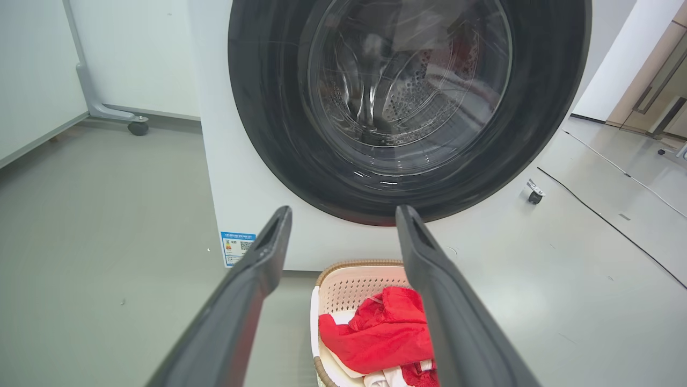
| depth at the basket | 21.5 in. |
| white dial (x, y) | Not in view. |
